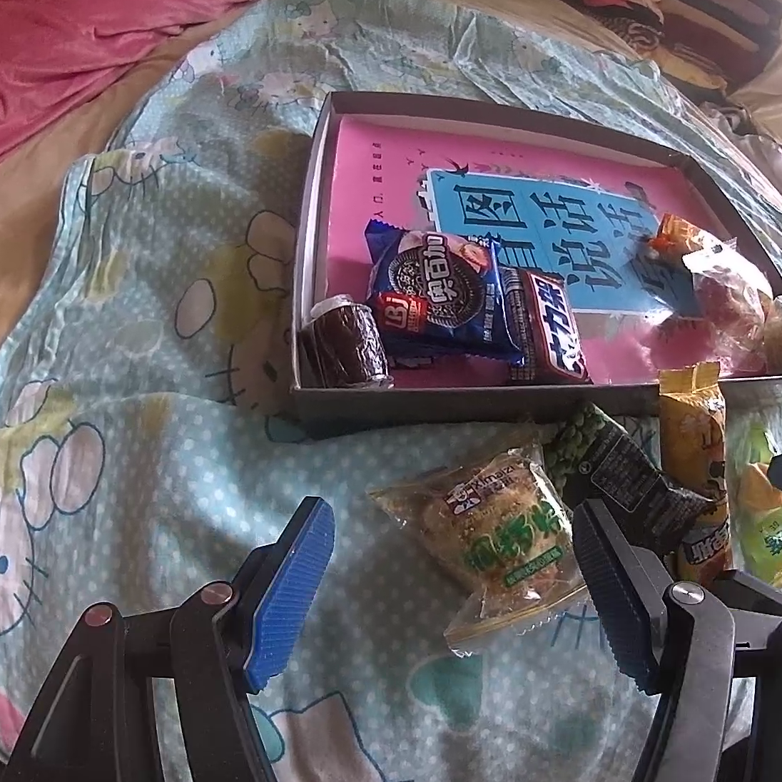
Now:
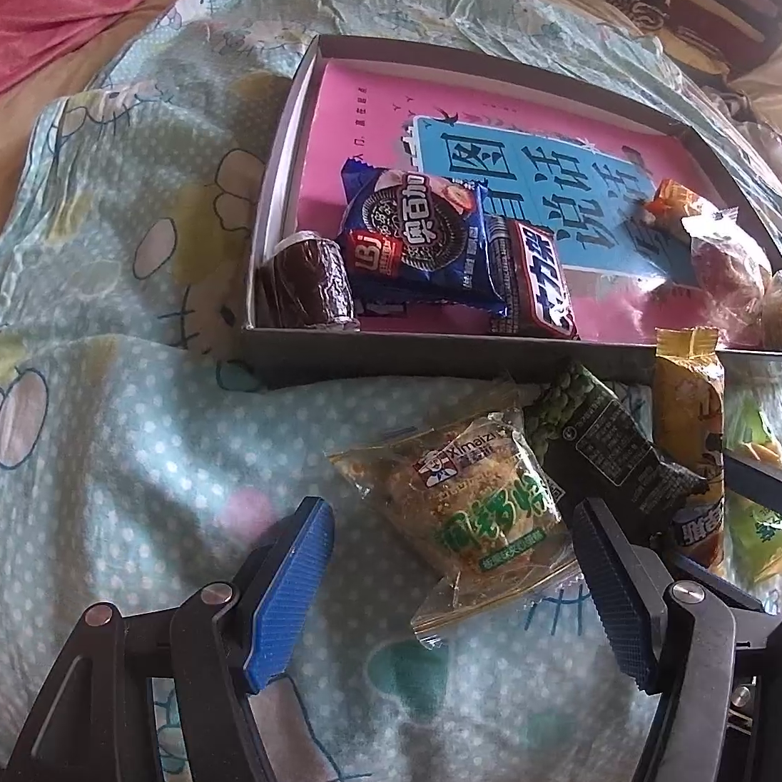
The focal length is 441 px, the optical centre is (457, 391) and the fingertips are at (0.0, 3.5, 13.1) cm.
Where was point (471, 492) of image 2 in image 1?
[494, 517]
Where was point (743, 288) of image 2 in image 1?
[744, 317]
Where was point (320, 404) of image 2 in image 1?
[361, 453]
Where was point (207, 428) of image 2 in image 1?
[260, 476]
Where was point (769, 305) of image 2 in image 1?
[770, 330]
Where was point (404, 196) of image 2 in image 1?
[425, 257]
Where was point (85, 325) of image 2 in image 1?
[136, 382]
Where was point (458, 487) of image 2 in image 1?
[482, 514]
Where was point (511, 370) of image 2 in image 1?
[530, 413]
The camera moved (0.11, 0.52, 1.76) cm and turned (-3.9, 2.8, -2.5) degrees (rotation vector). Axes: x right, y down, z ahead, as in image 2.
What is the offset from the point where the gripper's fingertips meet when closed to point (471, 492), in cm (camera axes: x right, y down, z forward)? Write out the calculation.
Match in image 1: (494, 517)
Lens distortion: small
Corrected for the turn = (494, 517) rotated by (3.9, -2.8, 2.5) degrees = (467, 486)
Shift in y = 486 − 492 = -6 px, too small to triangulate
Depth ≈ 11.3 cm
Right of the camera = (x − centre x) × depth / focal length = (471 − 457) × 11.3 / 441 = 0.4 cm
Down from the camera = (y − centre y) × depth / focal length = (492 − 391) × 11.3 / 441 = 2.6 cm
From the fingertips = (right, down, depth) − fingertips = (0.4, 2.6, 11.3) − (0.0, 3.5, 13.1) = (0.4, -0.9, -1.8) cm
Between the fingers? maybe
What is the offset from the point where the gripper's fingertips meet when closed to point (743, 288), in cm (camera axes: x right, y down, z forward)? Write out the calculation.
Match in image 1: (744, 317)
Lens distortion: large, but it mostly cancels out here
Corrected for the turn = (744, 317) rotated by (3.9, -2.8, 2.5) degrees = (721, 300)
Shift in x = 721 − 743 = -22 px
Pixels from centre = 721 − 457 = 264 px
Depth = (focal length × move right − pixels from centre × move ahead) / shift = (441 × 0.11 − 264 × 1.76) / (-22) = (48.51 − 464.64) / (-22) = -416.13 / (-22) = 18.9 cm
Right of the camera ≈ 14.8 cm
Down from the camera ≈ -5.3 cm
From the fingertips = (right, down, depth) − fingertips = (14.8, -5.3, 18.9) − (0.0, 3.5, 13.1) = (14.8, -8.8, 5.8) cm
Between the fingers? no
